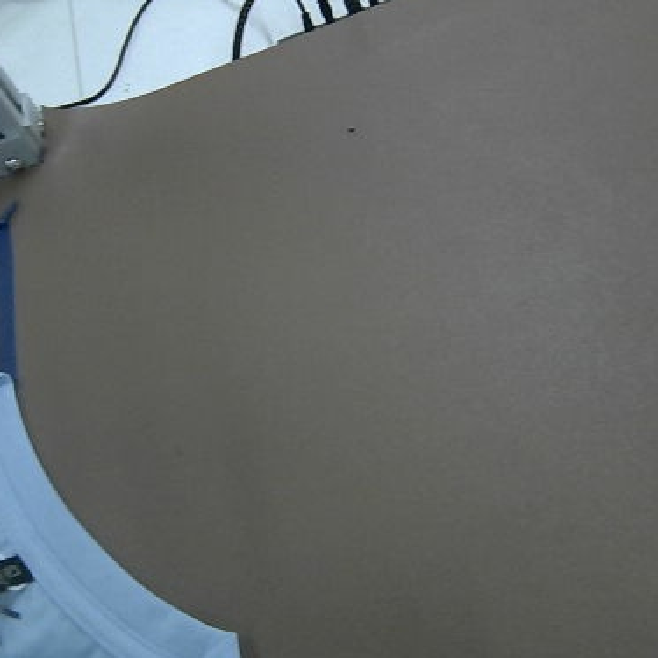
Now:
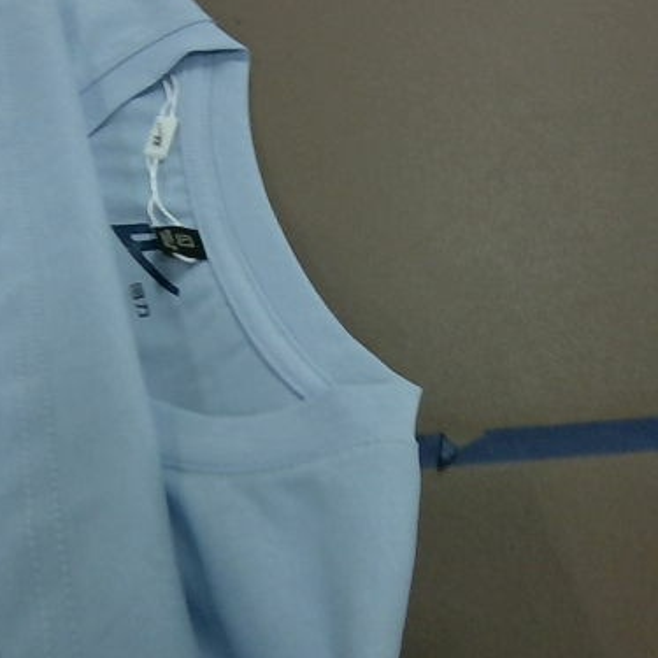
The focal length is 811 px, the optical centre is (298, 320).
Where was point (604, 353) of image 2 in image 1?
out of view
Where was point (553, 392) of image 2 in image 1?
out of view
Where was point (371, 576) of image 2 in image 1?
out of view
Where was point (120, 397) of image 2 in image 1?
out of view
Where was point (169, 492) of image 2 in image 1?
out of view
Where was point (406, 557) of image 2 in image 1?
out of view
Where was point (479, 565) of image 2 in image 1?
out of view
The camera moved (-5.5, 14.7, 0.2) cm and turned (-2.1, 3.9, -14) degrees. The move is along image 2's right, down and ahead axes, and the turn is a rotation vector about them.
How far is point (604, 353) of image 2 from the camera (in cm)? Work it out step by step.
Same point in image 1: out of view, so can't triangulate
Estimated depth: about 23.4 cm
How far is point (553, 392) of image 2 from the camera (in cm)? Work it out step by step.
Same point in image 1: out of view, so can't triangulate
Estimated depth: about 22.8 cm
